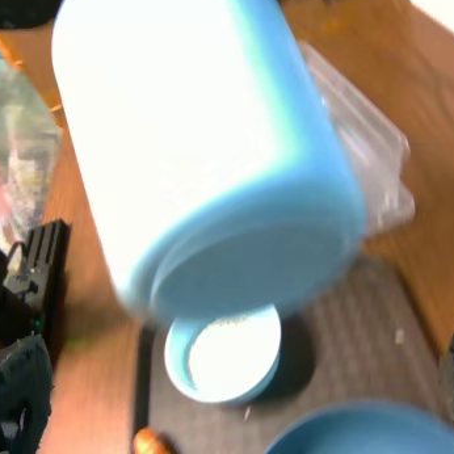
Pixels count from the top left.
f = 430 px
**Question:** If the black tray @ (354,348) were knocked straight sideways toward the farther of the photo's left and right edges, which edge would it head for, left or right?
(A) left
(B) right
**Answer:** A

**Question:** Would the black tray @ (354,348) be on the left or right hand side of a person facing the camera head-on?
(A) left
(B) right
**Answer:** A

